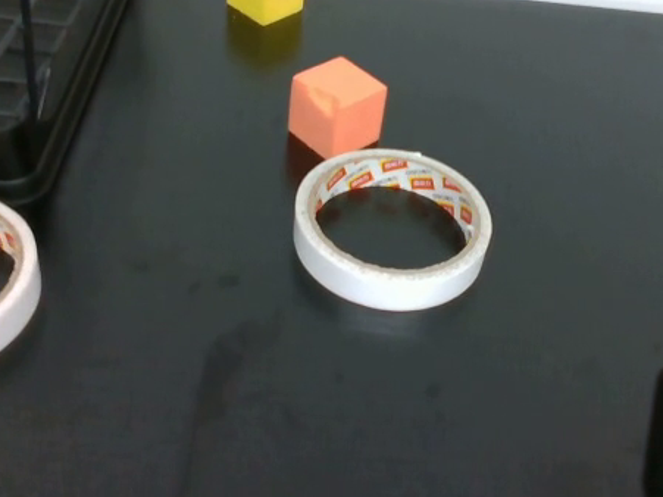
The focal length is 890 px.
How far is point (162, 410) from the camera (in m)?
0.37
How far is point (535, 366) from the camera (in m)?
0.42
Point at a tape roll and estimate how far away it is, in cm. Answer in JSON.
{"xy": [371, 285], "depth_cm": 43.0}
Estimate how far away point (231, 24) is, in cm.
60.8
